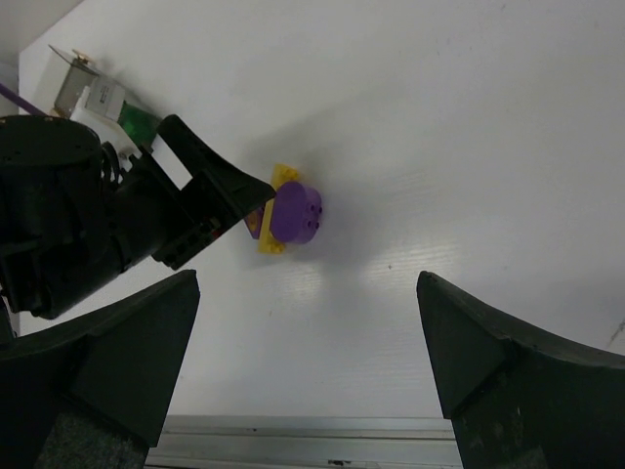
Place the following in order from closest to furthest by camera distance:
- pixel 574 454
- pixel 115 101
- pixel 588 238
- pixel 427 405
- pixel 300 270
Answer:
pixel 574 454
pixel 588 238
pixel 427 405
pixel 300 270
pixel 115 101

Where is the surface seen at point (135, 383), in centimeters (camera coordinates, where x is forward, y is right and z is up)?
(10.0, -4.9, -4.0)

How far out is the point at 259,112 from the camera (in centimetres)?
45.6

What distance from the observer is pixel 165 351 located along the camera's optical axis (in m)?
0.119

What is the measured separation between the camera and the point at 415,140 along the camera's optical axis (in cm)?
36.1

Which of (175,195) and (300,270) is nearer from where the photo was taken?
(175,195)

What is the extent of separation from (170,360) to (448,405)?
8.8 centimetres

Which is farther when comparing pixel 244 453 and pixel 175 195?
pixel 244 453

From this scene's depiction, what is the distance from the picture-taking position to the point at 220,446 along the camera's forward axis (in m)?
0.442

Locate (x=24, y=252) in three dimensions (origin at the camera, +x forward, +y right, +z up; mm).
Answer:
(207, -162, -11)

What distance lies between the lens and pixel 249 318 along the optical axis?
1.428 ft

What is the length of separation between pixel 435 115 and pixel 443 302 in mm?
279

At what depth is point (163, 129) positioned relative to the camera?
0.299 metres

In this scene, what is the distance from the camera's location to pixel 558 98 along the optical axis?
30.7 centimetres

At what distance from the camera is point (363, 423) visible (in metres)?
0.362

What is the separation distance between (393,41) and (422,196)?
0.163 metres

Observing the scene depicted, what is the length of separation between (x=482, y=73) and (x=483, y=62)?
0.035 feet
